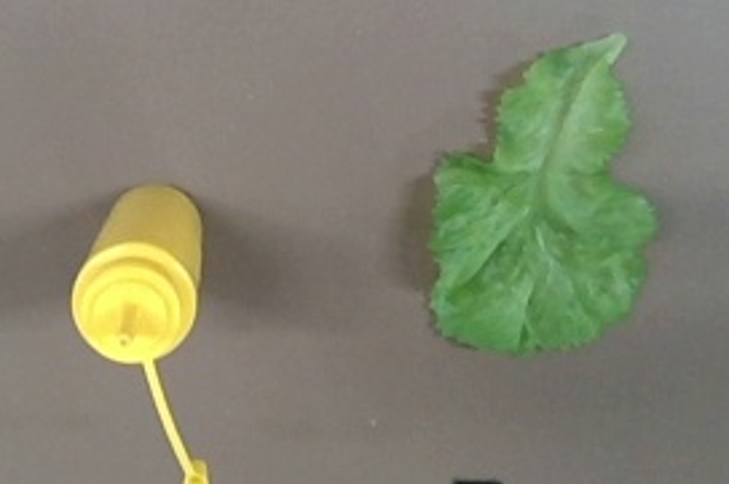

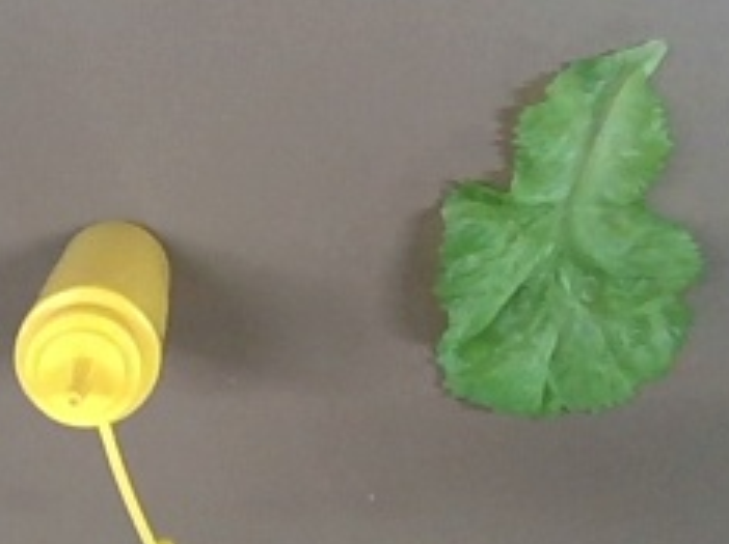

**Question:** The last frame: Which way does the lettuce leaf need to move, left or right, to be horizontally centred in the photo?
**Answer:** Left

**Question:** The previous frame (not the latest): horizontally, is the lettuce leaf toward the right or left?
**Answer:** Right

